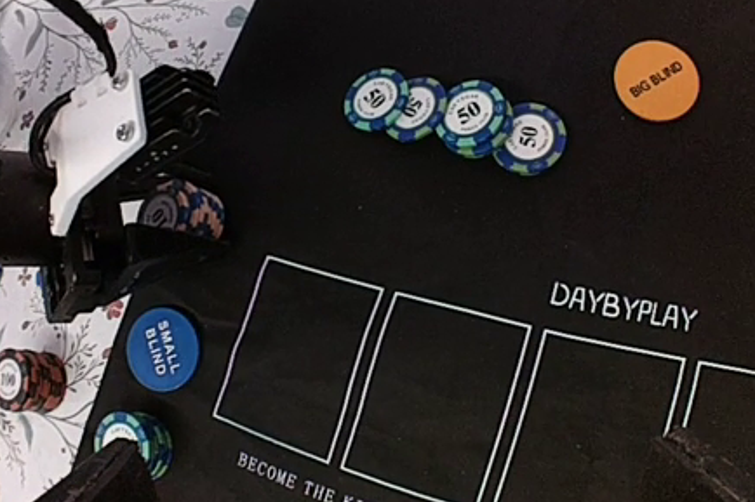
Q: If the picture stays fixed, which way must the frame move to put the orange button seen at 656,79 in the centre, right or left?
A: Right.
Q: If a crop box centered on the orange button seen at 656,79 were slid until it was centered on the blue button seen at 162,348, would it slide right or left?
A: Left.
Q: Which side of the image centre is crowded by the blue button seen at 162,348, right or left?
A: Left.
